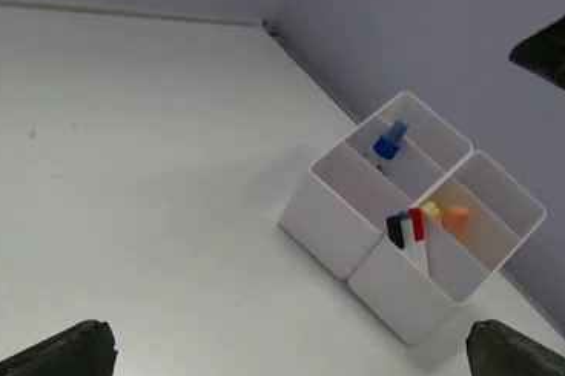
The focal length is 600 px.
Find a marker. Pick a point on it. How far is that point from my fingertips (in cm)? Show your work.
Where the fingertips would meet: at (289, 331), depth ≈ 14.9 cm
Marker: at (386, 149), depth ≈ 57.2 cm
Forward = object depth - fingertip depth = 57.2 - 14.9 = 42.3 cm
Right of the fingertips ≈ 7.5 cm
Down from the fingertips ≈ -12.7 cm
Total distance = √(forward² + right² + down²) = √(42.3² + 7.5² + (-12.7)²) = 44.8 cm
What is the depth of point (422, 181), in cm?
59.0
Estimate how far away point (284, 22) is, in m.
0.947
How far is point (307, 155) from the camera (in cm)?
70.5
